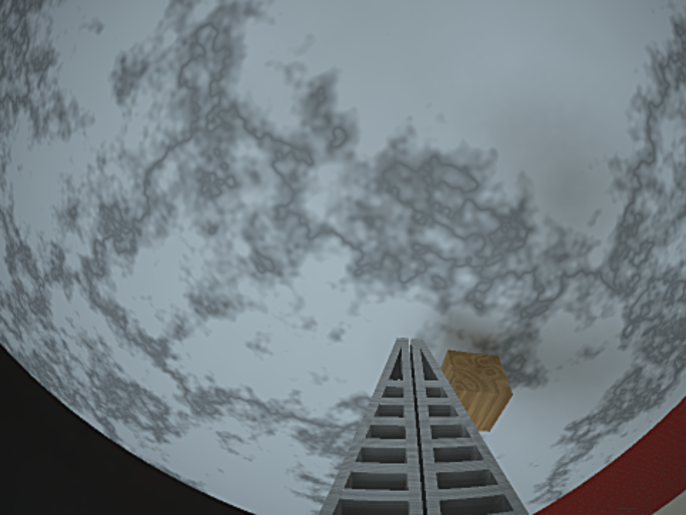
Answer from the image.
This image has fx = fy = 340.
Q: distance the surface at <492, 142> and the block located at <478, 385>
No need to be exact. Spell it out.
A: eleven centimetres
Q: Report the depth value at the block located at <478, 385>. No need to be exact. Spell it out.
A: fourteen centimetres
Q: Which of the surface at <300, 66> and the surface at <57, 292> is at the front, depth-wise?
A: the surface at <300, 66>
